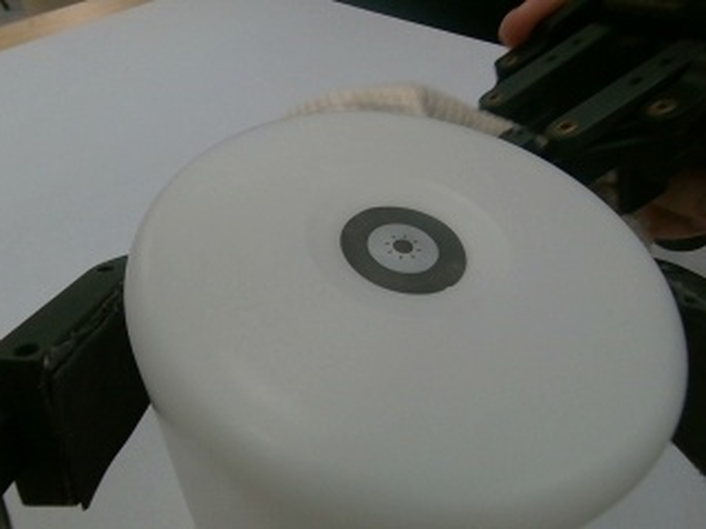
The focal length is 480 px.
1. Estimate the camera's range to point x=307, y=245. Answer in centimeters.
Its depth is about 7.0 centimeters.
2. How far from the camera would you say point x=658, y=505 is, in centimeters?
It's roughly 17.6 centimeters from the lens.
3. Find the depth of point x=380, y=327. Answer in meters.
0.062 meters or so.
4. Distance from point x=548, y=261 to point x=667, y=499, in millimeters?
About 159 millimeters.
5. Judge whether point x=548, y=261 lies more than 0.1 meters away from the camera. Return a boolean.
false
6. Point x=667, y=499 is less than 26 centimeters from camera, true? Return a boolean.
true
